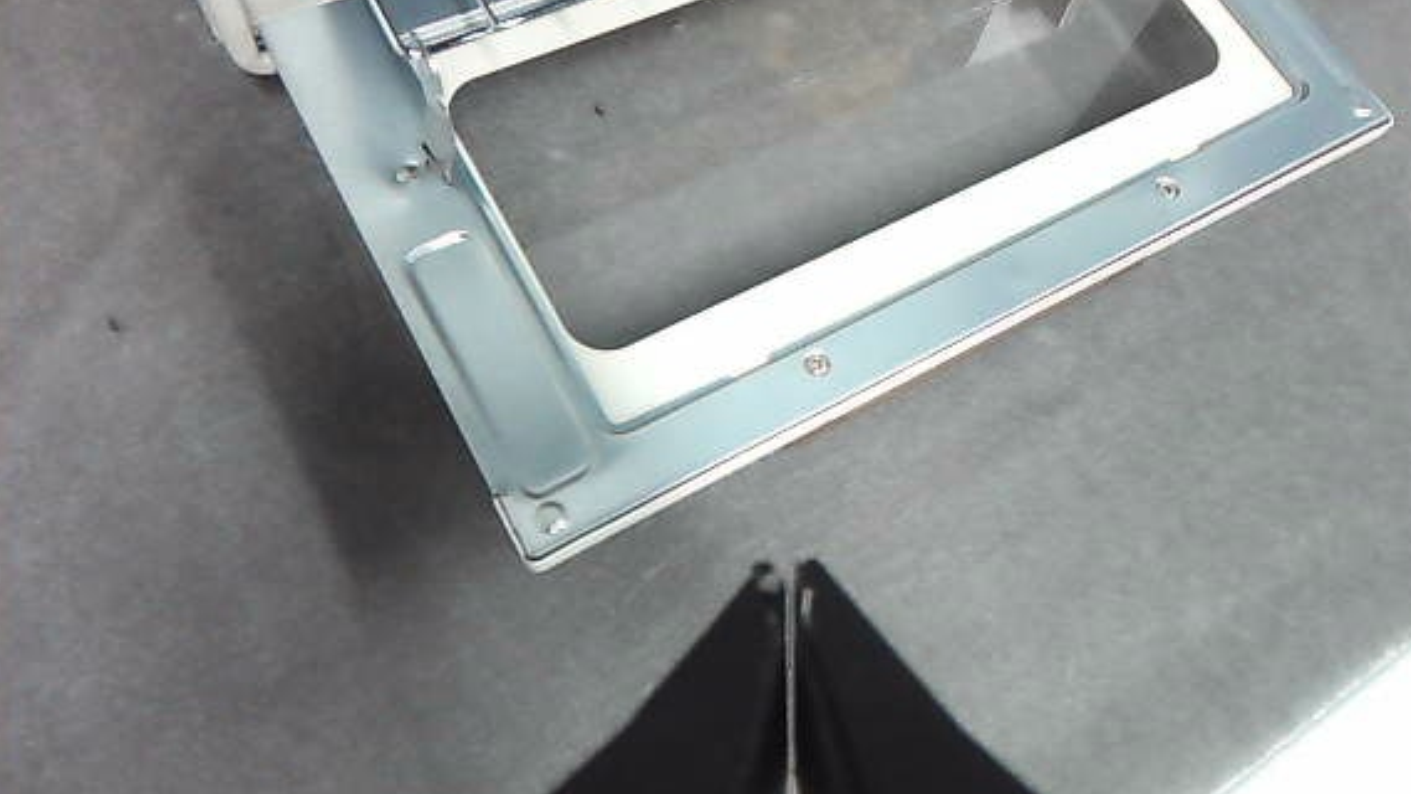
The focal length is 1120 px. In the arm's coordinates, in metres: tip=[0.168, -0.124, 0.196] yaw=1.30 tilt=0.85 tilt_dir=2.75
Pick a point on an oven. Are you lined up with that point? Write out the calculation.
Oven: pixel (923, 289)
Going straight down, the gripper lands at: (698, 781)
Gap right in the image ~ 0.051 m
Gap up in the image ~ 0.116 m
Image right, in the arm's axes = (cos(yaw), sin(yaw)) = (cos(1.30), sin(1.30)) = (0.267, 0.964)
Image up, in the arm's axes = (-sin(yaw), cos(yaw)) = (-0.964, 0.267)
Move = gap right * image right + gap up * image up = 0.051 * (0.267, 0.964) + 0.116 * (-0.964, 0.267) = (-0.098, 0.080) m
New position = tip + move = (0.168, -0.124) + (-0.098, 0.080) = (0.070, -0.044) m
Length of the move = sqrt((-0.098)**2 + 0.080**2) = 0.127 m
Lined up (within 0.02 m)? 0.127 >= 0.02, so no
